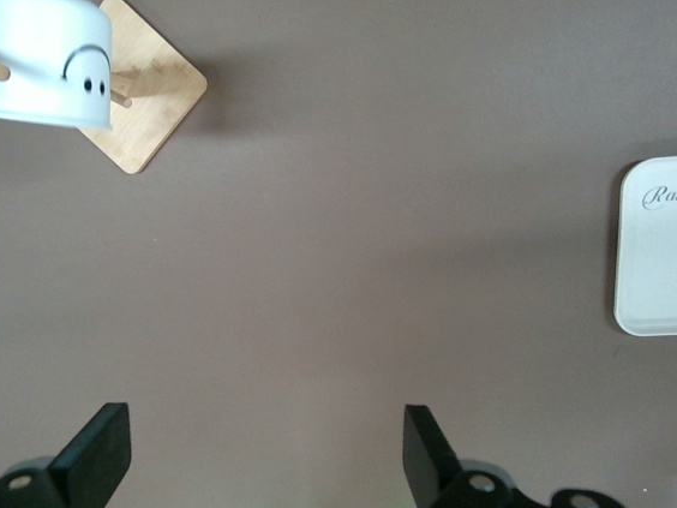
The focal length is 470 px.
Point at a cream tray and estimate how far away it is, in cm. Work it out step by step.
Pixel: (646, 250)
Edges: (645, 160), (645, 336)
Size in the image = 336 − 160 = 176 px
Actual size ≈ 22.0 cm
Depth = focal length × actual size ÷ size in the image = 470 × 22.0 ÷ 176 = 58.8 cm
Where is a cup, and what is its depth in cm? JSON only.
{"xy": [41, 64], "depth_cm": 30.7}
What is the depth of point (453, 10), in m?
0.534
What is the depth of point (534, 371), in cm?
61.7
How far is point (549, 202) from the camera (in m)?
0.568
